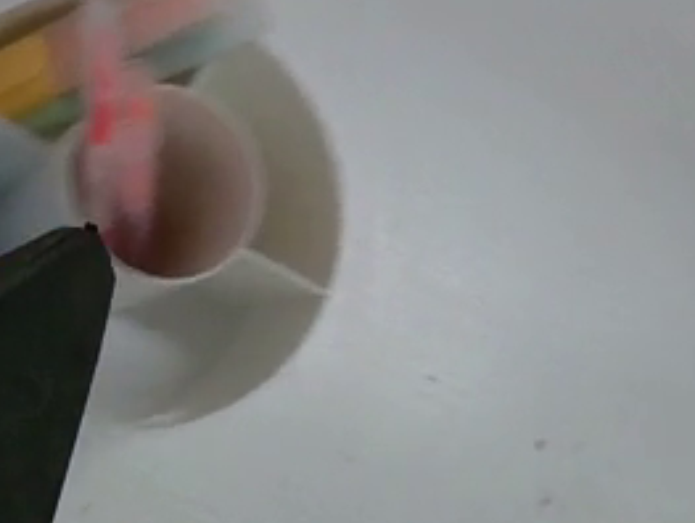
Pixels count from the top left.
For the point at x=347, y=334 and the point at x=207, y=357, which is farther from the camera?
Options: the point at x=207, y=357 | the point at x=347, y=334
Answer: the point at x=347, y=334
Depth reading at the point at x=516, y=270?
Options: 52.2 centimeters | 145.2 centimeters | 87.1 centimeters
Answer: 52.2 centimeters
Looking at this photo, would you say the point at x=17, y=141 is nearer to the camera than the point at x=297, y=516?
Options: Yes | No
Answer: Yes
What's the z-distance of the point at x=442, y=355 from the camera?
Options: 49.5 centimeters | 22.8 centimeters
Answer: 49.5 centimeters
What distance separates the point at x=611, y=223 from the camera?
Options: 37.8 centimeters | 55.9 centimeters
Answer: 55.9 centimeters
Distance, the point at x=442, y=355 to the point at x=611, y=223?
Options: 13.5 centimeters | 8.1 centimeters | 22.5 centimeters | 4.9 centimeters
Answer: 13.5 centimeters
